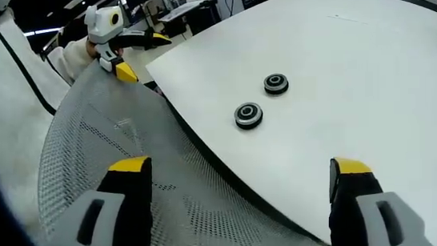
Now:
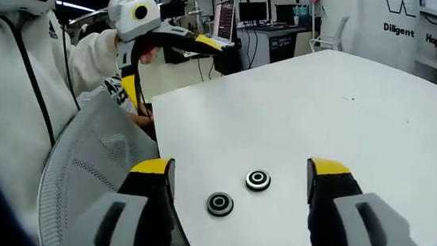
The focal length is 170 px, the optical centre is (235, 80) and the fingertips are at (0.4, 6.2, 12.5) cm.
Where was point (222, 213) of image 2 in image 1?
[252, 123]
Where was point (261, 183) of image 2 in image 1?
[279, 85]
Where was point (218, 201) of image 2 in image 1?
[245, 111]
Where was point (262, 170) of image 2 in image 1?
[277, 74]
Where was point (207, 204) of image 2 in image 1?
[235, 117]
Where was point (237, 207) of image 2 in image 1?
[264, 113]
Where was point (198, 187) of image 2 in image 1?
[218, 110]
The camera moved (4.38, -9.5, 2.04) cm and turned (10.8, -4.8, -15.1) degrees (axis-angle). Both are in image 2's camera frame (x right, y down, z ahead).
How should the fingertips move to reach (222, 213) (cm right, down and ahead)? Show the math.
Same point in image 1: (252, 123)
Lens distortion: too large to triangulate
Estimated depth ≈ 20.2 cm
Right of the camera ≈ -2.1 cm
Down from the camera ≈ 20.5 cm
From the fingertips = (right, down, depth) - fingertips = (-2.1, 20.5, 20.2) - (0.4, 6.2, 12.5) = (-2.5, 14.3, 7.7) cm
Would the fingertips close on that exact spot? no
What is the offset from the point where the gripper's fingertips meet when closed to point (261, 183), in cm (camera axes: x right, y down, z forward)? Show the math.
Same point in image 1: (279, 85)
Lens distortion: too large to triangulate
Estimated depth ≈ 24.7 cm
Right of the camera ≈ 4.4 cm
Down from the camera ≈ 17.5 cm
From the fingertips = (right, down, depth) - fingertips = (4.4, 17.5, 24.7) - (0.4, 6.2, 12.5) = (4.0, 11.3, 12.2) cm
Would the fingertips close on that exact spot? no
